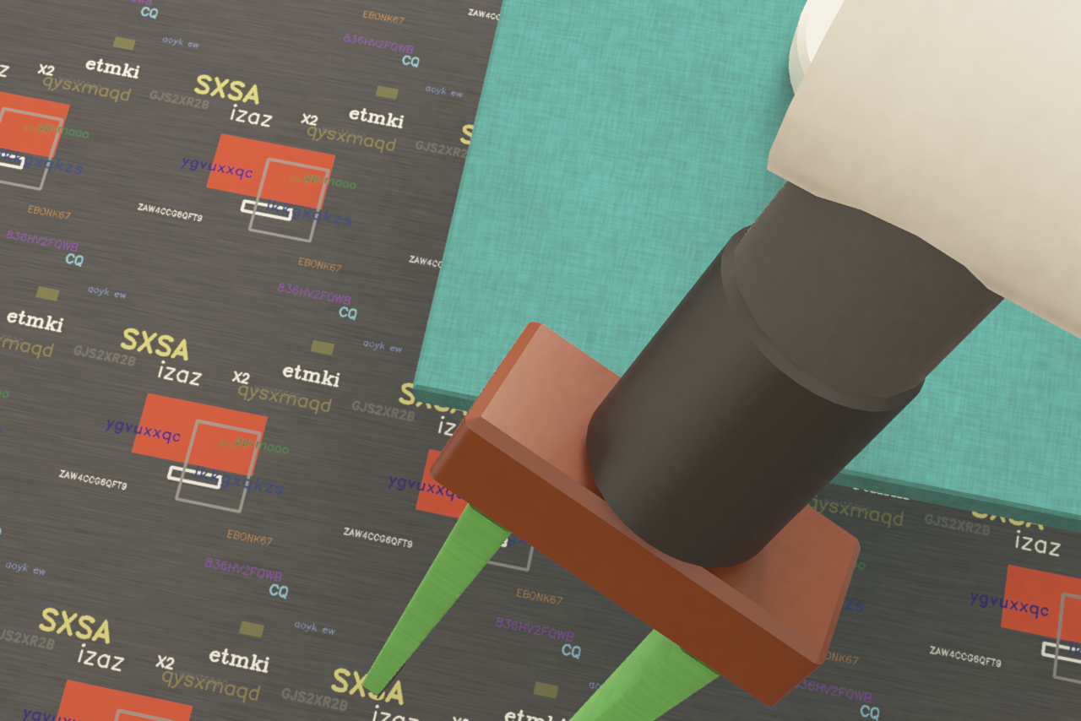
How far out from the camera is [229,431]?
5.570ft

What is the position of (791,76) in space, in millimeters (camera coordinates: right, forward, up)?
(132, 833, 149)

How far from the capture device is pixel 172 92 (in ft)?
5.935

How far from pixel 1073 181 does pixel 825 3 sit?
20.63 inches

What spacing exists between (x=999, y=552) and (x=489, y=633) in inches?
21.23

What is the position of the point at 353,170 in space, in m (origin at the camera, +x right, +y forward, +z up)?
(-0.210, 1.782, 0.212)

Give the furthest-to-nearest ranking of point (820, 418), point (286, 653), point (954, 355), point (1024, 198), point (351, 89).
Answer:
point (351, 89)
point (286, 653)
point (954, 355)
point (820, 418)
point (1024, 198)

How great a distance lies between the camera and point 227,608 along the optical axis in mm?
1645

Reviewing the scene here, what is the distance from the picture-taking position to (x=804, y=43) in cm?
81.0

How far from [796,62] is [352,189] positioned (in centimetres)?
101.9

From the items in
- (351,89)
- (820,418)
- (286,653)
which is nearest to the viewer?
(820,418)

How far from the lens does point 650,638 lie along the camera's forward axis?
0.502 m

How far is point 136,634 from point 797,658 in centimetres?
131.4

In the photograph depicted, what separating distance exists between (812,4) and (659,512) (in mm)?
471

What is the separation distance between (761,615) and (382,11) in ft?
4.934

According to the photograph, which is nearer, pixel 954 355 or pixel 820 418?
pixel 820 418

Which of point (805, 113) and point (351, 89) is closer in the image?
point (805, 113)

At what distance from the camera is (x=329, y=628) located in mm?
1639

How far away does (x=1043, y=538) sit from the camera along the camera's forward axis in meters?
1.668

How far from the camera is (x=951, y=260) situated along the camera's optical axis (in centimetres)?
34.5

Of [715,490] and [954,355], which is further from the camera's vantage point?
[954,355]

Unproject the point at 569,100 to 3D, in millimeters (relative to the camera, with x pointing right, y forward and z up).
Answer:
(15, 838, 137)

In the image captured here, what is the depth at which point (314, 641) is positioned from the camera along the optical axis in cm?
163.6
